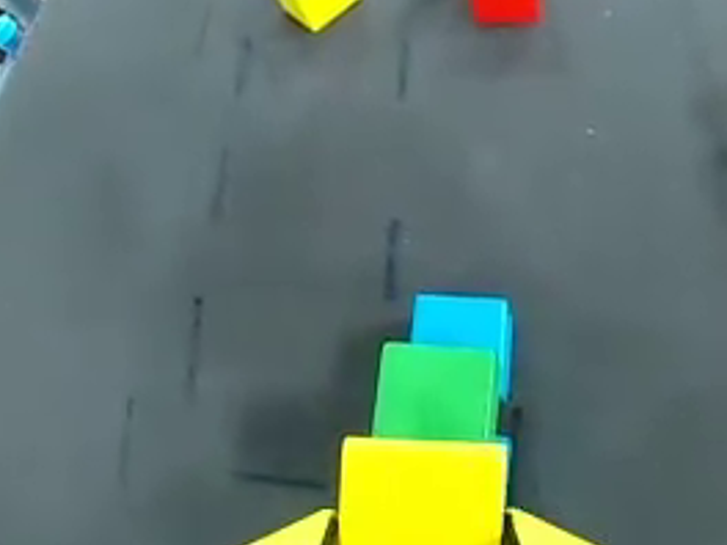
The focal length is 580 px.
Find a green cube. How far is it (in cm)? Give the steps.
Pixel: (436, 389)
Edges: (379, 388), (497, 400)
Apparent size = √((497 - 379)² + (400 - 388)²) = 119 px
Physical size ≈ 3.0 cm
Distance from the camera = focal length × physical size / apparent size = 580 × 3.0 / 119 = 14.6 cm
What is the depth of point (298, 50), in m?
0.261
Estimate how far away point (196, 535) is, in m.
0.209
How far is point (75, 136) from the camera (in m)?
0.282
